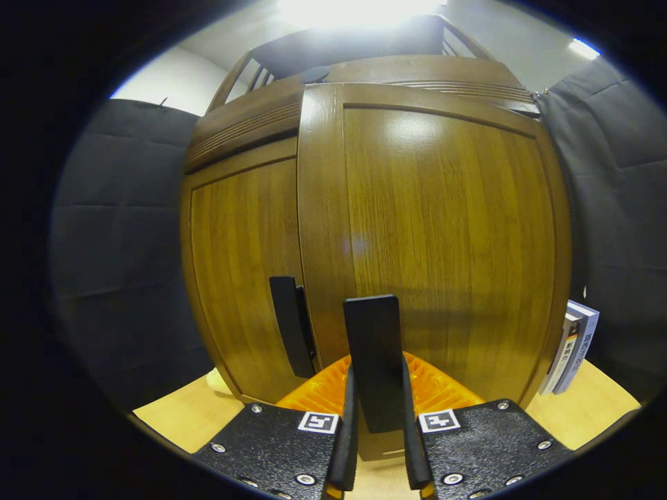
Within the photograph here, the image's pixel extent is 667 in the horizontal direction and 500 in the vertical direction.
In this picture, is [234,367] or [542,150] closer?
[542,150]

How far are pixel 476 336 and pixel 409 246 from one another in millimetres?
95

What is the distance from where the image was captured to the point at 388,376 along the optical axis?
0.347 ft

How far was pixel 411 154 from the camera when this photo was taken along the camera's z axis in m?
0.14

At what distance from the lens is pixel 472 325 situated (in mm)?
130

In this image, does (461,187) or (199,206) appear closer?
(461,187)

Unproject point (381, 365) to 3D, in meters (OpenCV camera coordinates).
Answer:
(0.024, 0.074, 0.108)

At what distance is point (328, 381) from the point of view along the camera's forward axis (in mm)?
101

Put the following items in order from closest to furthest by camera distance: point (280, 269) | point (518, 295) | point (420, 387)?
point (420, 387), point (518, 295), point (280, 269)

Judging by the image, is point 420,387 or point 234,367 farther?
point 234,367

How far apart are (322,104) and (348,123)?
1.29 inches

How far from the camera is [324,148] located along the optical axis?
14.0 centimetres

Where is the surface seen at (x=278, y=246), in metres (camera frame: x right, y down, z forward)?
(-0.046, -0.004, 0.183)

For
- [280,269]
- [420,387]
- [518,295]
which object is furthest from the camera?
[280,269]

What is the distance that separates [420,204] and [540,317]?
0.486ft

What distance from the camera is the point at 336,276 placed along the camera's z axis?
14.0cm

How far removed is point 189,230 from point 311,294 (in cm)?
18.7

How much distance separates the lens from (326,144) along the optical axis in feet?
0.46

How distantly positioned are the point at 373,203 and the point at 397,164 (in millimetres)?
35

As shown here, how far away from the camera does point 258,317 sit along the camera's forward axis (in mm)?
199

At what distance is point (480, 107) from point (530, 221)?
116mm

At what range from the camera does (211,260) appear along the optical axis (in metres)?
0.21

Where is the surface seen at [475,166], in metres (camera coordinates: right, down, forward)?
(0.097, -0.070, 0.124)
